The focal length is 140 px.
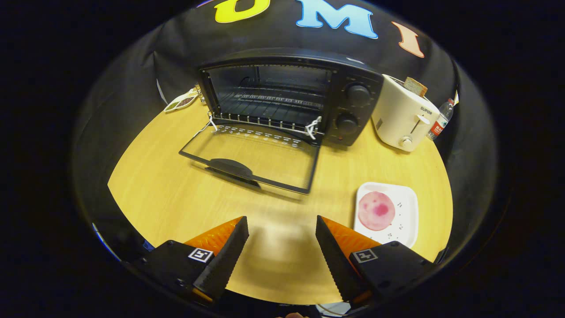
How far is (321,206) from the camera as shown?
0.22 metres

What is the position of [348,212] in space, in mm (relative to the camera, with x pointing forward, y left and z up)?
(207, -104, -97)

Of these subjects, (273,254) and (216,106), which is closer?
(273,254)

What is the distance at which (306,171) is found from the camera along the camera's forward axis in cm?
24.9

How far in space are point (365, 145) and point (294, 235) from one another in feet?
0.93

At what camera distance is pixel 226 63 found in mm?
163

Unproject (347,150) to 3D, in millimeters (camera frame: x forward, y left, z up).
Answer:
(300, -138, 30)

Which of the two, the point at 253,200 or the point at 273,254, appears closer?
the point at 273,254

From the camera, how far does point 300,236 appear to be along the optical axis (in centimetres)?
17.8

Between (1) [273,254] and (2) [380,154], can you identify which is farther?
(2) [380,154]

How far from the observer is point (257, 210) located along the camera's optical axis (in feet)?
0.68

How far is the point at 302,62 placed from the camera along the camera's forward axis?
151mm

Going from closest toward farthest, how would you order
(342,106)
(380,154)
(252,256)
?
(252,256) < (342,106) < (380,154)

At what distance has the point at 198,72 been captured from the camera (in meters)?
0.17

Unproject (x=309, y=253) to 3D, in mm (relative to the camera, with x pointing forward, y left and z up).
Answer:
(159, -33, -148)

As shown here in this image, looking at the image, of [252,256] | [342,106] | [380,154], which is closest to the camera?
[252,256]

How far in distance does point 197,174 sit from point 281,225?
198 mm

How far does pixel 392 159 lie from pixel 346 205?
202 millimetres

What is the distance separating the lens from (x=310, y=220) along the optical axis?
0.20m

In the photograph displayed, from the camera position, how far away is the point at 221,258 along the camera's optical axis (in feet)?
0.21

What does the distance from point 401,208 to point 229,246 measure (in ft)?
1.00

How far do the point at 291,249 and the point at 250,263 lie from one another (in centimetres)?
6.4

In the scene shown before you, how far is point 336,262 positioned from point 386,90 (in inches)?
15.62
